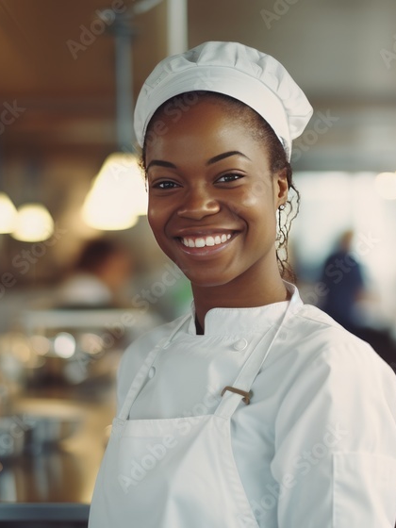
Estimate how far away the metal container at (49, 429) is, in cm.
256.8
